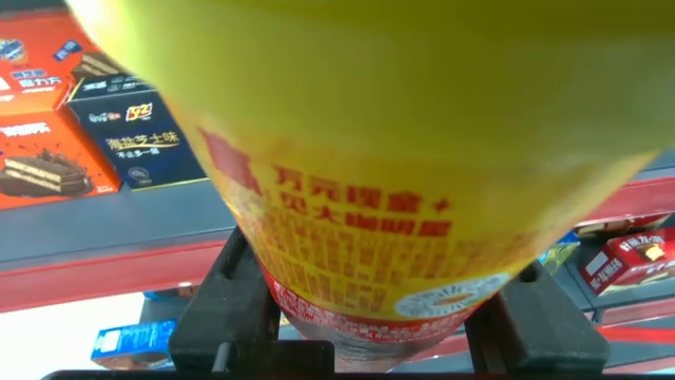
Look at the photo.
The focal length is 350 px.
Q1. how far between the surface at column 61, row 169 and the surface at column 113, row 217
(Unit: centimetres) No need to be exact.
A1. 6

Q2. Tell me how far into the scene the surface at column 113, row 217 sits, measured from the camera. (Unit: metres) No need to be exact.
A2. 0.31

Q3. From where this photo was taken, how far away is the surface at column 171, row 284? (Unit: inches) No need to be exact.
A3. 12

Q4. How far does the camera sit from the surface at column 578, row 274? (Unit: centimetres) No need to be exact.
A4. 69

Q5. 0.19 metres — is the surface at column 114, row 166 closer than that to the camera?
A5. no

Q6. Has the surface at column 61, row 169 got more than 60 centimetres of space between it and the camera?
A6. no

